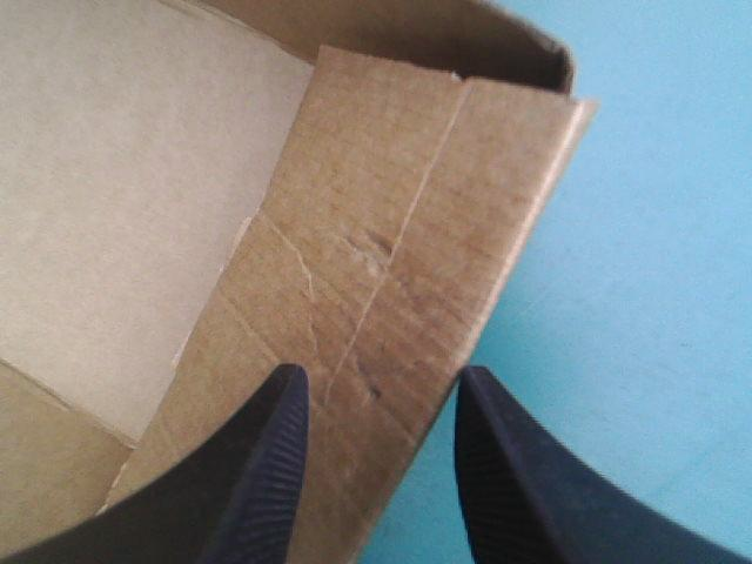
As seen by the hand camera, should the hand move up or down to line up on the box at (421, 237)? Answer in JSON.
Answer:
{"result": "up"}
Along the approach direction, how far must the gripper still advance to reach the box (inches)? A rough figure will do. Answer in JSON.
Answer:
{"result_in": 1}
